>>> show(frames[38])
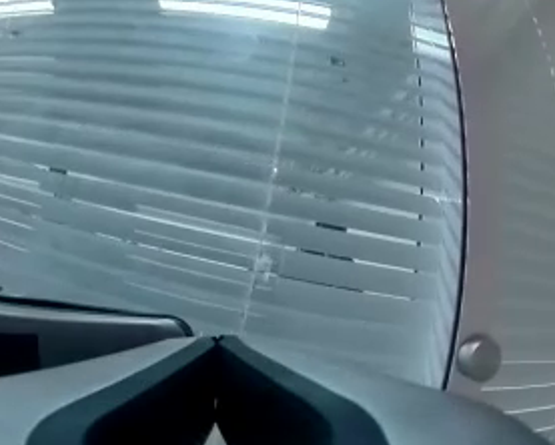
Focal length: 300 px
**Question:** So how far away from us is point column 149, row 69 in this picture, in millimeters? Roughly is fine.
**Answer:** Roughly 238mm.

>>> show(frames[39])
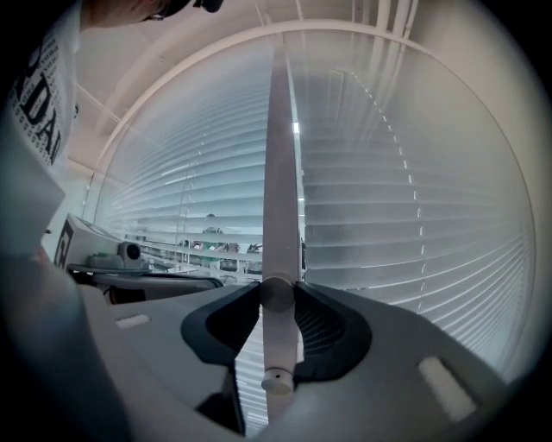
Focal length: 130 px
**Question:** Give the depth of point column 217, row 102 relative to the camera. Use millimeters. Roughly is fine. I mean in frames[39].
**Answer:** Roughly 262mm.

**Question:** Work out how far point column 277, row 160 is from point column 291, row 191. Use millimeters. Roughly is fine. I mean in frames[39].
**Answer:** Roughly 37mm.

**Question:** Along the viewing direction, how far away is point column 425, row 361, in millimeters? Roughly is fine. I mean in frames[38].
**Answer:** Roughly 222mm.

